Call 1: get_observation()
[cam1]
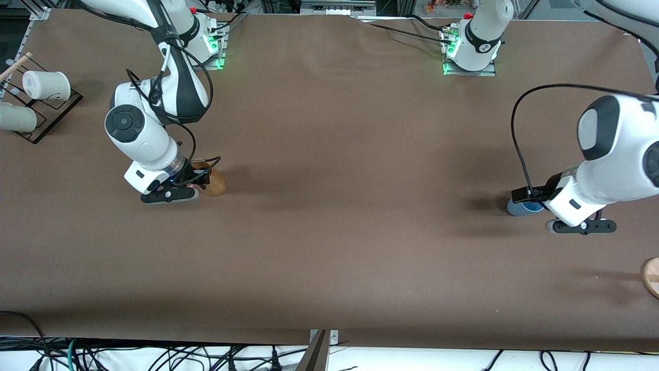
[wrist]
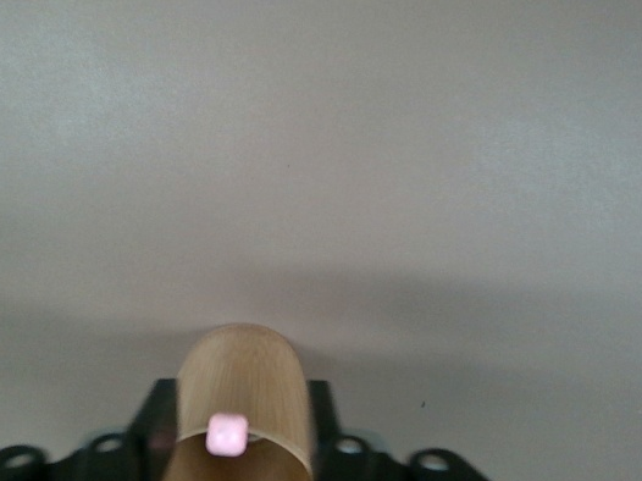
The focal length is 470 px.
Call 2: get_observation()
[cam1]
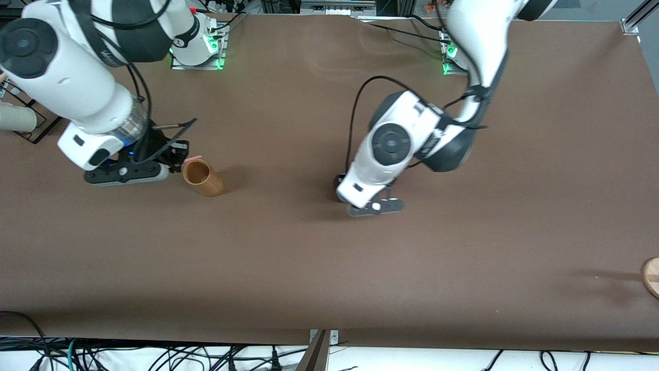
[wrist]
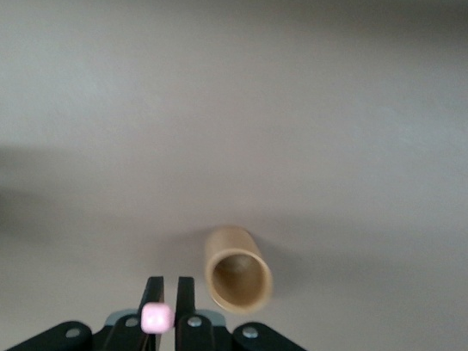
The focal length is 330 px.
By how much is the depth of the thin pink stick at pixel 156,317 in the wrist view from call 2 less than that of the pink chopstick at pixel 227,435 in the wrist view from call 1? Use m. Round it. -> 0.04 m.
